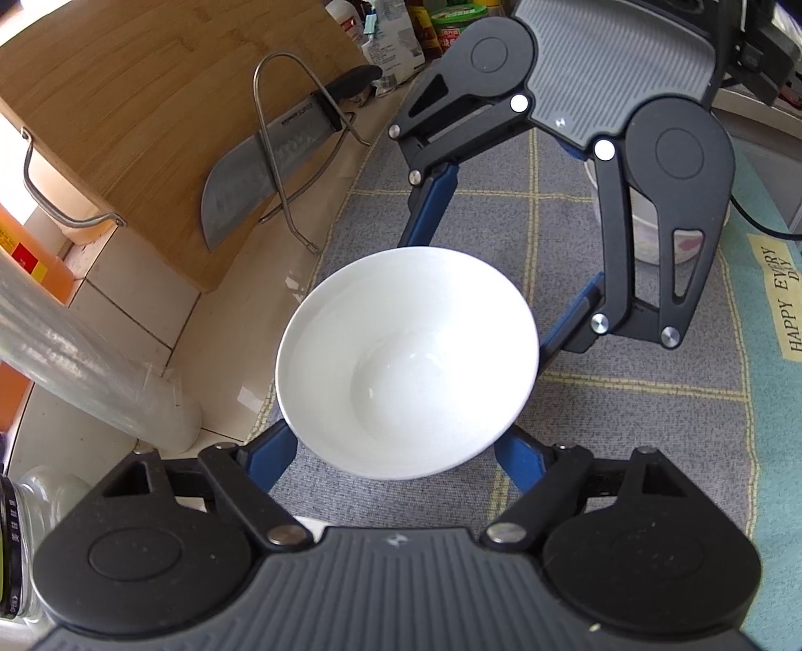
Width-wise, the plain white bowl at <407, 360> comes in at 10.5 cm.
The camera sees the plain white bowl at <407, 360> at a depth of 17.7 cm.
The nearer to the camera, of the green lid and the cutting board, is the cutting board.
